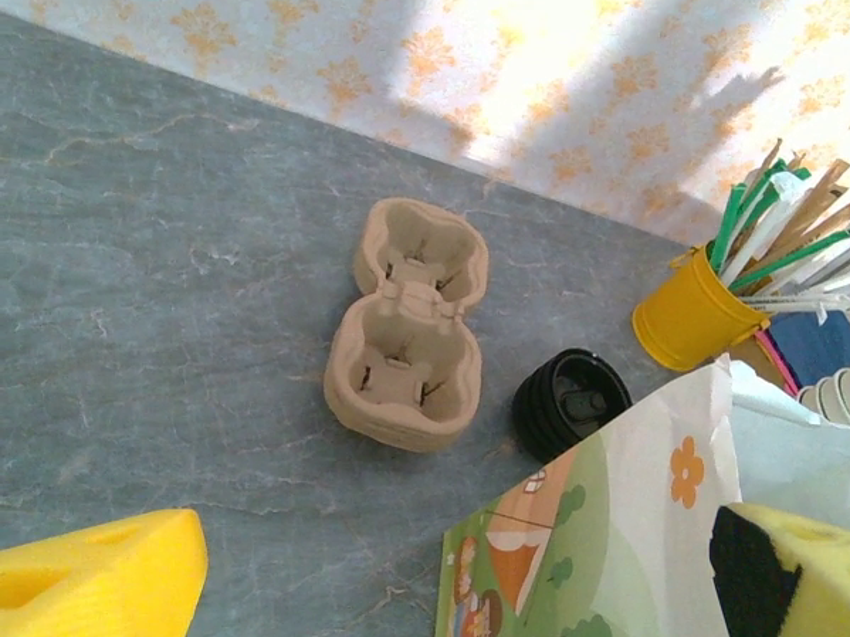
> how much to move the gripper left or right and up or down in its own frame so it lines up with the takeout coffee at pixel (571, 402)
9.5 centimeters to the right; 17.9 centimeters down
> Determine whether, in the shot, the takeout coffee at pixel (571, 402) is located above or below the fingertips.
above
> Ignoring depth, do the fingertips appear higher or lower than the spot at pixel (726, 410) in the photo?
lower
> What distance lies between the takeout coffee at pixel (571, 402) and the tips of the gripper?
37.5 centimeters
